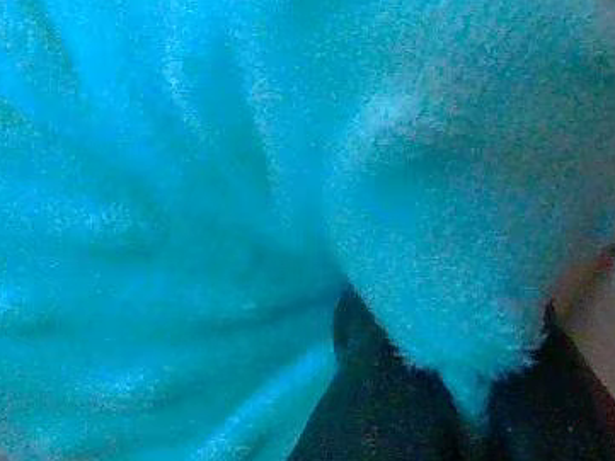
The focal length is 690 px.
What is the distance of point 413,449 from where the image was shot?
6.1 cm

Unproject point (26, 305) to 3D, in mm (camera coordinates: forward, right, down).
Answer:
(99, -38, 10)

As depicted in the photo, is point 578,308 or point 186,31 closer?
point 186,31

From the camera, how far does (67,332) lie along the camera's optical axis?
3.98 inches

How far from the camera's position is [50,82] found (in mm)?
89

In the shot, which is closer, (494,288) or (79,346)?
(494,288)

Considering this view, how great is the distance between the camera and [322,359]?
0.326ft

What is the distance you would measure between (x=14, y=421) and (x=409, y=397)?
7.1 cm

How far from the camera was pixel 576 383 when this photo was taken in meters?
0.062

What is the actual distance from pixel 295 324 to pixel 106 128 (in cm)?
3.6

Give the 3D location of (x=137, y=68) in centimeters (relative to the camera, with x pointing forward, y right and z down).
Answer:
(8.3, -1.9, -1.9)

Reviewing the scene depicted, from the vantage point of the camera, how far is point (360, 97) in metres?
0.065

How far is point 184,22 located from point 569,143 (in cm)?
4.2

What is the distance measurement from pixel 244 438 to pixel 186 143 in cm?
4.6

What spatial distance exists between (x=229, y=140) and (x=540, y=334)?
0.132 feet

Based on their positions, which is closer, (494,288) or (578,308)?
(494,288)

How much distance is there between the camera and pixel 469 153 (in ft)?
0.198

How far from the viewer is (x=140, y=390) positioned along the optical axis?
103 millimetres

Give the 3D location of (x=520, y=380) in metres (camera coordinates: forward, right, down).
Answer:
(0.063, 0.020, 0.014)

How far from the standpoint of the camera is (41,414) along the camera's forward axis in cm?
10.7
